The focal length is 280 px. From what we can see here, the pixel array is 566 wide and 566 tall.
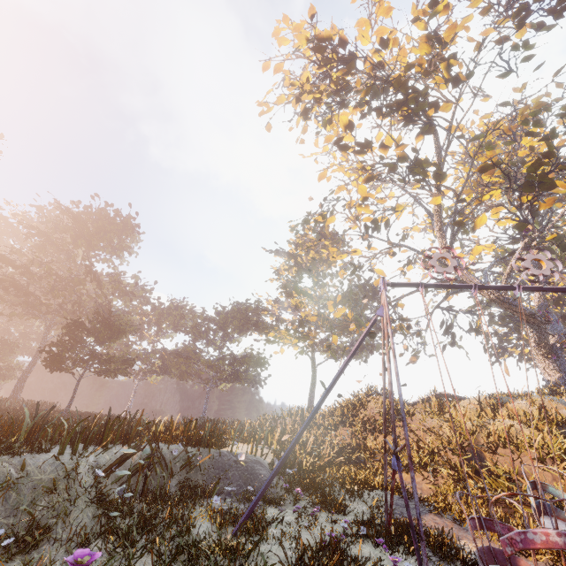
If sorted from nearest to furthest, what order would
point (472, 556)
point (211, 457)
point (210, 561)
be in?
point (210, 561) < point (472, 556) < point (211, 457)

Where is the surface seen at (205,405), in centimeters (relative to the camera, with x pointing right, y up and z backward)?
(-1123, -1777, -4106)

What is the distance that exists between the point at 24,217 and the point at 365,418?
60161mm

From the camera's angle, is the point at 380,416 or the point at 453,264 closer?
the point at 453,264

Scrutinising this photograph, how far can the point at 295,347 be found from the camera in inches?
1715

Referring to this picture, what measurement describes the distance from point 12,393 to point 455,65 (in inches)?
1964

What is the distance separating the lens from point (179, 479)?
8969 mm

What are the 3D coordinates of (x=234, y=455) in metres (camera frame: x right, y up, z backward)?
(-1.79, -6.37, -10.48)

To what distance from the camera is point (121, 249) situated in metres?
40.9

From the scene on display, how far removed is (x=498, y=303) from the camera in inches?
739

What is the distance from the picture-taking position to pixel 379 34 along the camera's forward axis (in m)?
17.0

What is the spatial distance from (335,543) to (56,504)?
5.58 m

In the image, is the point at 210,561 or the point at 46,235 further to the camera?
the point at 46,235

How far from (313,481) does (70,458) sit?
301 inches

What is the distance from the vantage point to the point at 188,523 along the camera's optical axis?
6.24 meters

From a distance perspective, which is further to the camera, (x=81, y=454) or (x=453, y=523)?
(x=453, y=523)

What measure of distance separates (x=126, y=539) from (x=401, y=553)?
5360 mm

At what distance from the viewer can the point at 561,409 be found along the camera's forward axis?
13633 millimetres

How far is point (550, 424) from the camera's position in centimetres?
1217

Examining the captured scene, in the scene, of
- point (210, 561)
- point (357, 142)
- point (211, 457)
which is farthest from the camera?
point (357, 142)

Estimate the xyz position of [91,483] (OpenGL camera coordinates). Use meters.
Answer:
(-4.08, -4.27, -6.03)

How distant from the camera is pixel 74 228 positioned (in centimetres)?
3756

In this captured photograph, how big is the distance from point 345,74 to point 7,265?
37.9m
